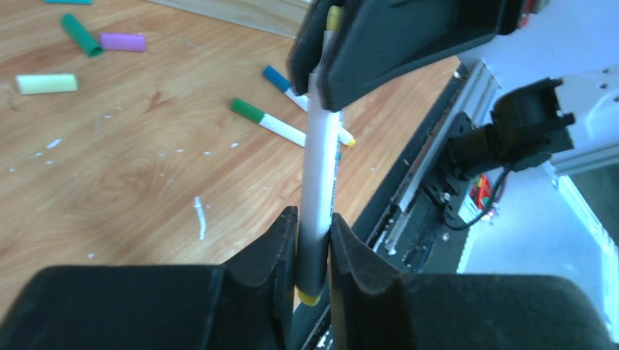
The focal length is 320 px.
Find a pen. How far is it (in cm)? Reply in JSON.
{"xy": [321, 145], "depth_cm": 10.6}
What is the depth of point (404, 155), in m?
0.42
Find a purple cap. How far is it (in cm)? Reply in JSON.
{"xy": [117, 41], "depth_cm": 24.0}
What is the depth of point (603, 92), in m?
0.31
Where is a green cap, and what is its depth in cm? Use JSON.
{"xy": [241, 107], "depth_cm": 28.4}
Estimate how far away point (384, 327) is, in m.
0.04
